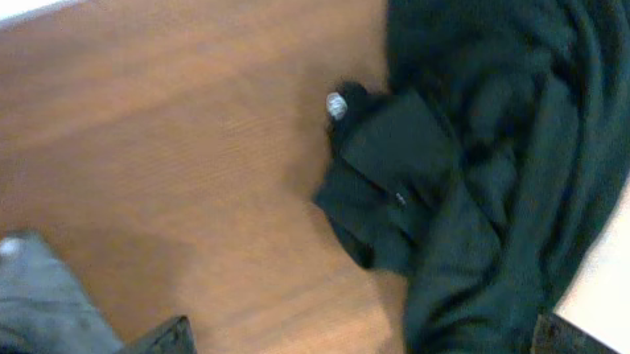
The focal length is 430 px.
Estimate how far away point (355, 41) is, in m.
0.456
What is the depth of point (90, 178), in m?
0.433
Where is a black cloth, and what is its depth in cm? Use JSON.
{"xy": [481, 164], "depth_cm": 39.6}
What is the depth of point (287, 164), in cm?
43.7
